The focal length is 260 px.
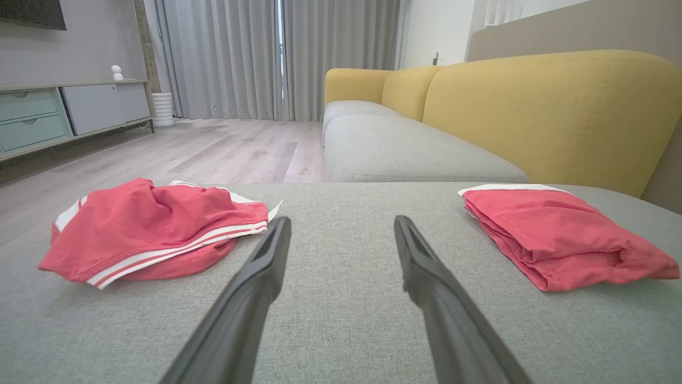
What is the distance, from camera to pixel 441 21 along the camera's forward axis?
6.854 feet

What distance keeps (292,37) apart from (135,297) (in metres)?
3.77

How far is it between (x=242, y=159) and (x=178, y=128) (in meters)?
1.53

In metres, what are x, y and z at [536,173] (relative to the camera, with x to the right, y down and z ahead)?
(0.586, -0.092, 0.767)

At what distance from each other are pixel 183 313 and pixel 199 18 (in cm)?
404.5

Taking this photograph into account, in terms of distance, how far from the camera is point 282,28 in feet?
10.53

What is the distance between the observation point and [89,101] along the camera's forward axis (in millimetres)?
1777

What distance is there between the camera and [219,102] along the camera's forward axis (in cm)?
350.2

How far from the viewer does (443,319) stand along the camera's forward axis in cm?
6.8

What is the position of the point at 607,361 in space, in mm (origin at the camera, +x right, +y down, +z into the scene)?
(206, 122, 188)

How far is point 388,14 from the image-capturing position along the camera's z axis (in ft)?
10.66

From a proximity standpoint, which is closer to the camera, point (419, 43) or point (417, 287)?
point (417, 287)

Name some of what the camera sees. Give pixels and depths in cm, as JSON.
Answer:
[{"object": "white waistband", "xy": [513, 187], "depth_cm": 36.3}]

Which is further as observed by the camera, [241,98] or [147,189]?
[241,98]

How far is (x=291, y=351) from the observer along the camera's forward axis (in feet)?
0.62

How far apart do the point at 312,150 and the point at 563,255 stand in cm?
206.4

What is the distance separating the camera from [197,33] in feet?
10.33

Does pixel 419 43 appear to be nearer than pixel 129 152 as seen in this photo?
No
